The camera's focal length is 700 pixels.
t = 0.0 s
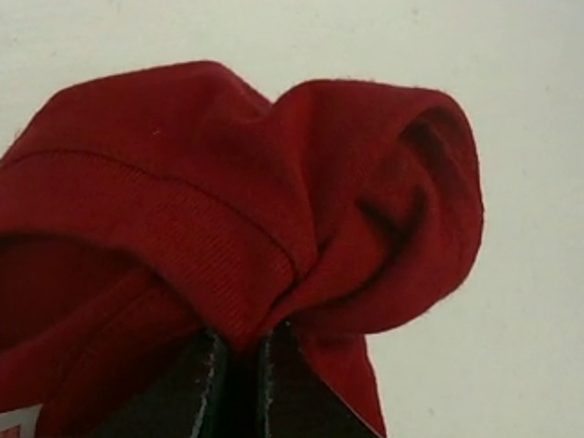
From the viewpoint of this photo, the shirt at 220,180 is 5.1in away.
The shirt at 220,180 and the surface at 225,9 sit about 11.7in from each other.
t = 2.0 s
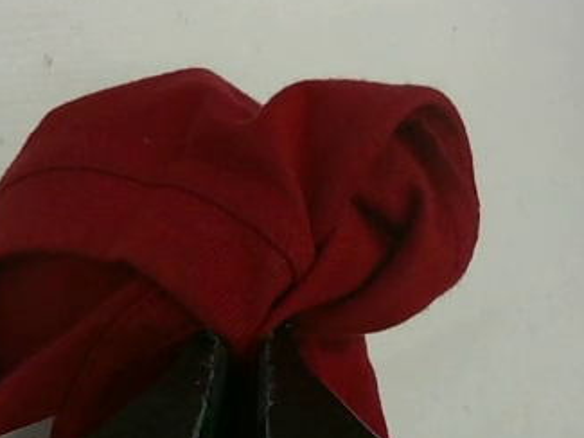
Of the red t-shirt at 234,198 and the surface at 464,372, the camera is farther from the surface at 464,372.
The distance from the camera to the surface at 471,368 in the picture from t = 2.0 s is 17.2in.
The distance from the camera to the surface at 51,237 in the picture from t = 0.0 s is 5.4in.
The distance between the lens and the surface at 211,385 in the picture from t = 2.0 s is 4.0in.
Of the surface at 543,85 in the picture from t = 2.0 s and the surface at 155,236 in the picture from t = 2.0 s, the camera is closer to the surface at 155,236 in the picture from t = 2.0 s.
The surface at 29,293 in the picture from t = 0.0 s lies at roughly 5.6in from the camera.
